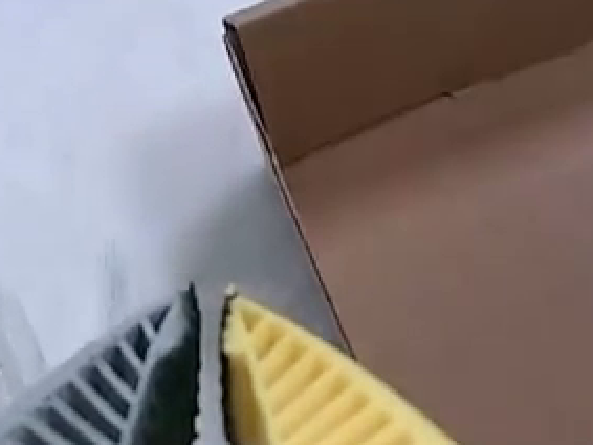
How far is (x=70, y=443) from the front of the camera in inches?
4.15

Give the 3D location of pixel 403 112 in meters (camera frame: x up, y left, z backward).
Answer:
(0.031, -0.030, -0.269)

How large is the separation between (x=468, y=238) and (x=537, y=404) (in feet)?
0.149

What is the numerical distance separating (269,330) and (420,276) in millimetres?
120

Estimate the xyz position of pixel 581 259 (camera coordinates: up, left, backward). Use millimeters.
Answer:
(-9, -70, -241)

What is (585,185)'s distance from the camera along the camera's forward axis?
25.0cm

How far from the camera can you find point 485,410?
0.740 feet

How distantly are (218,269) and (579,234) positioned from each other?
93 mm

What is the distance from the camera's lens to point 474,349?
0.234 meters

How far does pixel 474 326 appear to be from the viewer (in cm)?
23.7

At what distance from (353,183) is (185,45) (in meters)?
0.079

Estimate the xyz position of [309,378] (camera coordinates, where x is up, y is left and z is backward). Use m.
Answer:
(-0.019, -0.002, -0.121)

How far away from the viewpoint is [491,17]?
24.8 cm

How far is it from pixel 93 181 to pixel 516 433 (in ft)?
0.448

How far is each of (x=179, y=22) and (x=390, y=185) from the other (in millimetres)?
97

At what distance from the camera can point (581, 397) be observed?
22.6 cm

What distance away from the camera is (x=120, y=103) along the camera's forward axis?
0.959 ft

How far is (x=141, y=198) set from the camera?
27.4cm
